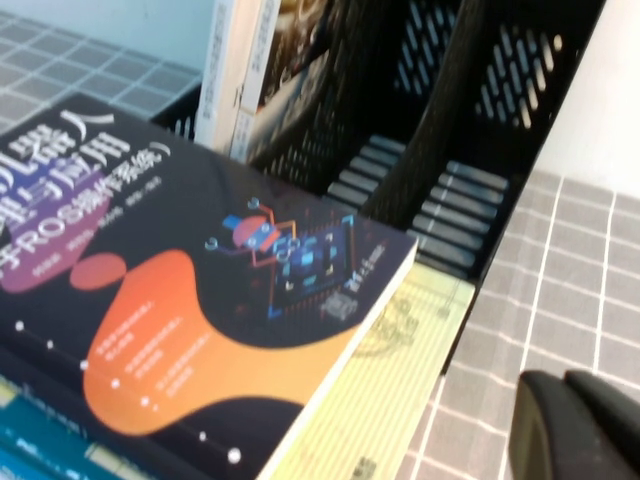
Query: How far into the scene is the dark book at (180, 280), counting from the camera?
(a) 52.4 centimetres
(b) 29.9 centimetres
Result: (b)
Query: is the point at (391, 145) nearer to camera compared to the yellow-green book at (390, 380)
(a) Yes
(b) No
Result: (b)
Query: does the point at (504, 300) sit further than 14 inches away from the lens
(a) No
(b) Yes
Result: (b)
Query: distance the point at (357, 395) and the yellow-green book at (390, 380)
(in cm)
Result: 1.9 centimetres.
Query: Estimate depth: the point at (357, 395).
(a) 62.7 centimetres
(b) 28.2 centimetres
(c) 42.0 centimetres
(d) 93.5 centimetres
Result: (b)
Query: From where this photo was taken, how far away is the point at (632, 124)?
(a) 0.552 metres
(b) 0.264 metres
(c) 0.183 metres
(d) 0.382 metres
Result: (a)
